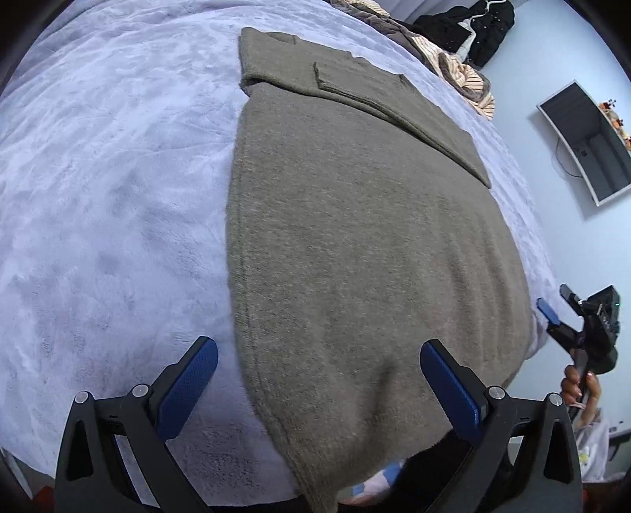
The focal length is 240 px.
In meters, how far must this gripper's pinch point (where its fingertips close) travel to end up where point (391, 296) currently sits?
0.05

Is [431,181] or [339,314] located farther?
[431,181]

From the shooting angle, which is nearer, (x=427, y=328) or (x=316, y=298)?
(x=316, y=298)

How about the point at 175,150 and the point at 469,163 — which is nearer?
the point at 175,150

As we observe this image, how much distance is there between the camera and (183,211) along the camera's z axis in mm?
115

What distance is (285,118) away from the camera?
0.17 meters

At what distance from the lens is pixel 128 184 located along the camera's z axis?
0.10m

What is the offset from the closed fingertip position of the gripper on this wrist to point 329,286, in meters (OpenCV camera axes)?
(0.007, -0.025, 0.001)

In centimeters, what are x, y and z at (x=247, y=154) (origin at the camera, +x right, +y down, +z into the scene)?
(-4.5, -7.4, 14.0)

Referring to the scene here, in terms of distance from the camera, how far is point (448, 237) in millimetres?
199

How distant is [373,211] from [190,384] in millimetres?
153

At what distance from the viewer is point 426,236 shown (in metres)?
0.18

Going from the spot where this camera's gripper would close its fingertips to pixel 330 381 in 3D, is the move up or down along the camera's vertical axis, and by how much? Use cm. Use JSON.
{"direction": "down", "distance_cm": 2.2}

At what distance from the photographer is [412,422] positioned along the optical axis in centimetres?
12.4

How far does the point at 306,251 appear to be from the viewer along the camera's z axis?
0.13 metres

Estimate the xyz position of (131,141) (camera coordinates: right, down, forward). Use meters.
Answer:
(-0.122, -0.085, 0.109)

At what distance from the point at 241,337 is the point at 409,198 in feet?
0.56

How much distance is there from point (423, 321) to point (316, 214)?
10.1cm

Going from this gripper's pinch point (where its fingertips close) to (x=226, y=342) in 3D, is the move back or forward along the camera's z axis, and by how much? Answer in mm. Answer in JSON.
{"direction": "back", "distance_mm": 27}

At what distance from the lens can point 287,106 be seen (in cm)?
17.4

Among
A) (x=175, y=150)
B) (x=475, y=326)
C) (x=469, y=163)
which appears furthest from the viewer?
(x=469, y=163)

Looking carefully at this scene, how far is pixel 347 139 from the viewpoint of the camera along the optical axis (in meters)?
0.19

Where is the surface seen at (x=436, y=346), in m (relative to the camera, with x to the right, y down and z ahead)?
(0.054, 0.035, 0.097)

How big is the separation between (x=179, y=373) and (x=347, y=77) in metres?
0.34

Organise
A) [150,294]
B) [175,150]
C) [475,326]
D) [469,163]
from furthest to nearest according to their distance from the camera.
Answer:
[469,163], [475,326], [175,150], [150,294]

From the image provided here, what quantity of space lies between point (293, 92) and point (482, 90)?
827 mm

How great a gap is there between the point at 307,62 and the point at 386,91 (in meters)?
0.12
